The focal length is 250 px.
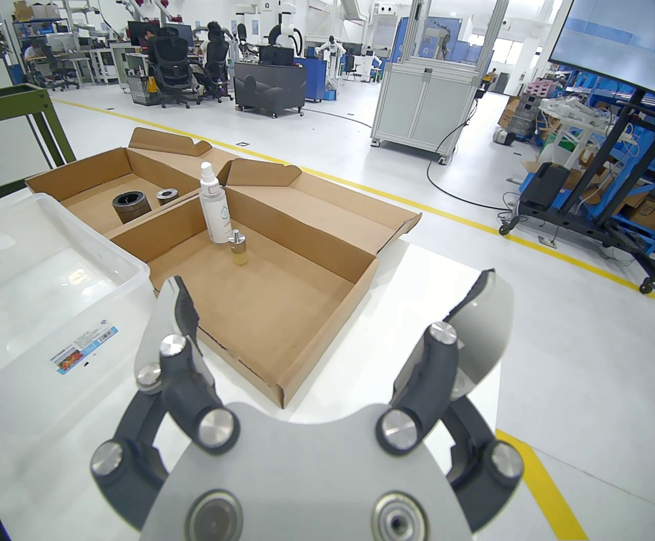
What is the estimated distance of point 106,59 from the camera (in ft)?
13.883

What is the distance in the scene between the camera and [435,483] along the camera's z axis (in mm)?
48

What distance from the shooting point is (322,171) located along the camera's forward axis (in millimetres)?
2179

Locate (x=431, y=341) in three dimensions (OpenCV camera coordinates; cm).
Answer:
(3.8, 2.8, 8.2)

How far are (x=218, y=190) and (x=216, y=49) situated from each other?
4.629 metres

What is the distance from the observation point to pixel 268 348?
0.312m

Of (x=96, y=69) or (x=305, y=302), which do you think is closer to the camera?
(x=305, y=302)

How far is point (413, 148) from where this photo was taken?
2951 mm

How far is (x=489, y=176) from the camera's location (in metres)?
2.511

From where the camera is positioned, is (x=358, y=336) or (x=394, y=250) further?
(x=394, y=250)

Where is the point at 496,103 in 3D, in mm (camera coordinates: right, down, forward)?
(3989, -3478, 5146)

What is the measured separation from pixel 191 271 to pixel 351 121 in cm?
403.1

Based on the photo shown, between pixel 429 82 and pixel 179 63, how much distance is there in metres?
3.259

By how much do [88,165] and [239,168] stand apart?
36.7 cm

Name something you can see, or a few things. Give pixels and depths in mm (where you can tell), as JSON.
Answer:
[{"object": "bottle", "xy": [213, 209], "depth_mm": 397}, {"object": "dark ring", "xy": [129, 201]}, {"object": "fitting", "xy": [238, 249], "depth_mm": 398}]

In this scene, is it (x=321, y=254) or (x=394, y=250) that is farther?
(x=394, y=250)

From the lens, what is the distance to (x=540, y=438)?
0.777 meters

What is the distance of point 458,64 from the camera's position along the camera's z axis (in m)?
2.170
